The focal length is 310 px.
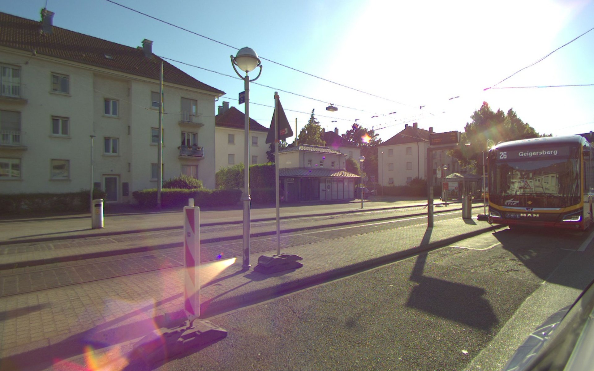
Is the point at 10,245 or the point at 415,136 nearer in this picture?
the point at 10,245

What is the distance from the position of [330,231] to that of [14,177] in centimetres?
2144

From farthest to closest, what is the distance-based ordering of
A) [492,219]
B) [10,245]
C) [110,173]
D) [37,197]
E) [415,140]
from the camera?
[415,140] → [110,173] → [37,197] → [492,219] → [10,245]

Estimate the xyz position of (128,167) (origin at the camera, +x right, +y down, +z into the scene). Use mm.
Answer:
(-13173, -1154, 24595)

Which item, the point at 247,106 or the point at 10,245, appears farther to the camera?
the point at 10,245

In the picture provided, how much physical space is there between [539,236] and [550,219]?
0.80 metres

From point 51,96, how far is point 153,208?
10103 millimetres

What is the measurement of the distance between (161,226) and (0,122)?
16.3m

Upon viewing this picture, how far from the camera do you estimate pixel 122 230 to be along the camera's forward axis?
10.8 m

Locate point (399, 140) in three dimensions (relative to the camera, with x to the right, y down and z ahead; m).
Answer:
(21.82, -8.16, 63.15)

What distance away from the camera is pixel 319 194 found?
107 ft

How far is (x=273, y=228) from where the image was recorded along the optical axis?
1051cm

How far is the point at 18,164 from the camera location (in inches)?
792

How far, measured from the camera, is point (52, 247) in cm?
816

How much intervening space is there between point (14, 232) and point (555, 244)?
16.5 meters

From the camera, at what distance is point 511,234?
986 cm

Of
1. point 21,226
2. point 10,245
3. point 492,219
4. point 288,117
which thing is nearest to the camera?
point 288,117

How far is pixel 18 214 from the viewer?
54.8 feet

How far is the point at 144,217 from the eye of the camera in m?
16.0

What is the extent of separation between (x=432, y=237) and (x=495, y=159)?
468cm

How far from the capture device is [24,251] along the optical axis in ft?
23.3

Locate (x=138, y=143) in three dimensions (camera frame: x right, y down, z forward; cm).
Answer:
(-1240, -298, 2462)
